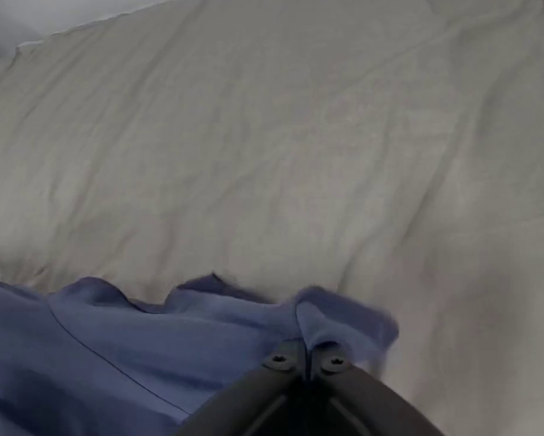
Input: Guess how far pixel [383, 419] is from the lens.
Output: 64 millimeters.
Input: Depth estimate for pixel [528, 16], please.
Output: 417 millimeters.
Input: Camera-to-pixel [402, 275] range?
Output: 249 millimeters.
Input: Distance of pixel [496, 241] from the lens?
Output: 240 millimeters.
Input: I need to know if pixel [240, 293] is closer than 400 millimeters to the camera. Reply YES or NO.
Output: YES.
